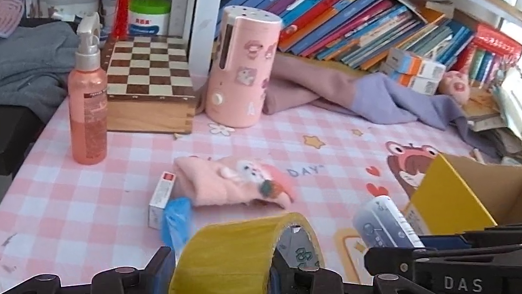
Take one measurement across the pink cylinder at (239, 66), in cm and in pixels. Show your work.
Actual size ≈ 8.0 cm
Endpoints: (213, 61), (270, 73)
Apparent size = √((270 − 213)² + (73 − 61)²) = 58 px
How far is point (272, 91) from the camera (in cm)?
58.7
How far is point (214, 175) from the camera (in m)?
0.370
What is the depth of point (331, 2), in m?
0.665
